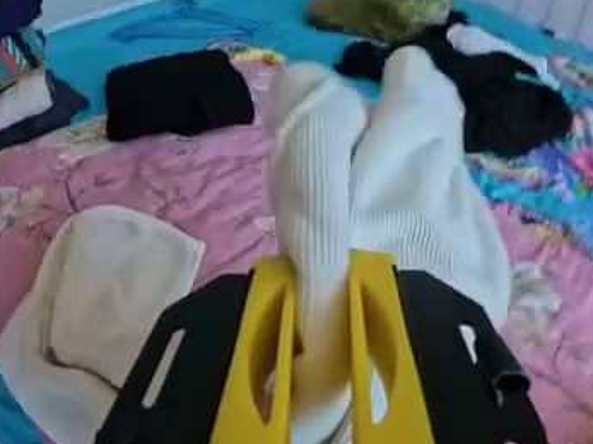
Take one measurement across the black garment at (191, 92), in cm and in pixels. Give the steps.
Physical size ≈ 31.8 cm
Edge pixels: (107, 107), (246, 84)
Size in pixels = √((246 − 107)² + (107 − 84)²) = 141 px
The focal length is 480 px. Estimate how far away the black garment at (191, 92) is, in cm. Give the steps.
Depth = focal length × physical size / size in pixels = 480 × 31.8 / 141 = 108.3 cm
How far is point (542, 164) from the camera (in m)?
1.051
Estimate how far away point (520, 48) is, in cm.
149.1
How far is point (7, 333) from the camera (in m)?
0.632
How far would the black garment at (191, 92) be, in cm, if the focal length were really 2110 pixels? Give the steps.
Depth = focal length × physical size / size in pixels = 2110 × 31.8 / 141 = 475.9 cm
